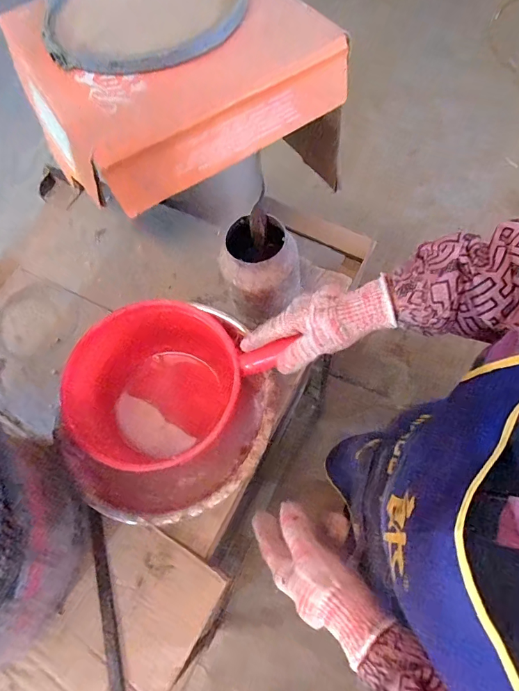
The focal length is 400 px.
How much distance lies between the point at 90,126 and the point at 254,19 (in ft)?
1.103

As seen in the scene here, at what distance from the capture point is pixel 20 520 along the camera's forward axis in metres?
0.399

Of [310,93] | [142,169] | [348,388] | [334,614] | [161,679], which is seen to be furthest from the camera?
[348,388]

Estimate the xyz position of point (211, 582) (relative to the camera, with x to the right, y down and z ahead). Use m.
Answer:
(-0.058, 0.289, 0.491)

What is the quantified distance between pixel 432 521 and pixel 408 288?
0.717 ft

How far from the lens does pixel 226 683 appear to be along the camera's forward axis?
1.080 metres

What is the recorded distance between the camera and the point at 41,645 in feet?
1.588

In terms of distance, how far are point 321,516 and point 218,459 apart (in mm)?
799

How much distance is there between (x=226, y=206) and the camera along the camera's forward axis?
89.4 centimetres

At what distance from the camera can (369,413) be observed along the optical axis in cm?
134.6

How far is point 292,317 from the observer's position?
438 millimetres

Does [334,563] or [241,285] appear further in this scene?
[241,285]

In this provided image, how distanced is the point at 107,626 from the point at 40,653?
0.083 metres

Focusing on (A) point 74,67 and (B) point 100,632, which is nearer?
(B) point 100,632

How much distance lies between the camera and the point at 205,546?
20.30 inches

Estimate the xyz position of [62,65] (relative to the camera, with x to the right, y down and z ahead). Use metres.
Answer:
(-0.288, -0.410, 0.590)

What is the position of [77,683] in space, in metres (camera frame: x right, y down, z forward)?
(-0.210, 0.389, 0.465)

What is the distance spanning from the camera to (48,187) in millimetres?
783

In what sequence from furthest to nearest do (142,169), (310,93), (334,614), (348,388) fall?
(348,388), (310,93), (142,169), (334,614)

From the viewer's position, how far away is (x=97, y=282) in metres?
0.685

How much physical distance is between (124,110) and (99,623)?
66.7 centimetres

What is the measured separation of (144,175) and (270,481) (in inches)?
35.82

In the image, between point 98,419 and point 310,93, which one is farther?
point 310,93
